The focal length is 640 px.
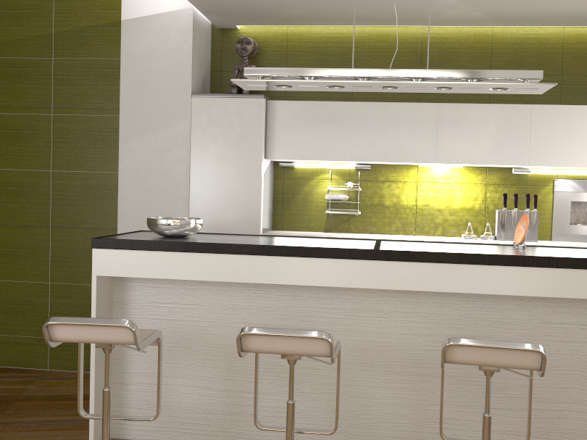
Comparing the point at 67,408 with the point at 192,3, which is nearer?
the point at 67,408

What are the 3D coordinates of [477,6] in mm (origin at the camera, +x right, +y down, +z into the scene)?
(1222, -1417, 4212)

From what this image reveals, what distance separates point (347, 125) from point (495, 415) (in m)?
2.25

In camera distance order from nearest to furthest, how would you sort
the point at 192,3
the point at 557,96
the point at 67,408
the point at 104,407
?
the point at 104,407
the point at 67,408
the point at 192,3
the point at 557,96

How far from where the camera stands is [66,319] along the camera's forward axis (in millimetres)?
2737

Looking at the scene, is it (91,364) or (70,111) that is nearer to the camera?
(91,364)

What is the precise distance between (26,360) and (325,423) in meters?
2.64

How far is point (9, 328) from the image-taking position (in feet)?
16.3

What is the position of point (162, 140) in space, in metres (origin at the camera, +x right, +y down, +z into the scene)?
(-0.95, -0.57, 4.71)

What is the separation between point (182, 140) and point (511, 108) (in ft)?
7.74

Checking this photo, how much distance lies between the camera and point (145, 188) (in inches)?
187

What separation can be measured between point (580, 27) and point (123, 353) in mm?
3907

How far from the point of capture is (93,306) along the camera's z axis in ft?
11.2

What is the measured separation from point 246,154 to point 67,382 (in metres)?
2.05

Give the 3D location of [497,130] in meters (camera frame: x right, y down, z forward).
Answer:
(1.44, -0.63, 4.48)

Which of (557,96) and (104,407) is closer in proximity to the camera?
(104,407)

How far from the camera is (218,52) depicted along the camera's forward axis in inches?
201

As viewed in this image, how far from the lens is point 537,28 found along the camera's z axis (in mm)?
4719

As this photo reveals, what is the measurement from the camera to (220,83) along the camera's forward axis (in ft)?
16.8

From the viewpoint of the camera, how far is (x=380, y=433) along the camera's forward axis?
135 inches

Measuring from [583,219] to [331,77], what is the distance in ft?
7.99

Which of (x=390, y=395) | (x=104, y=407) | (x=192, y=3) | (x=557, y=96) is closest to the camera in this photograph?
(x=104, y=407)

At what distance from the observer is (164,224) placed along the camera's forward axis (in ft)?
11.5
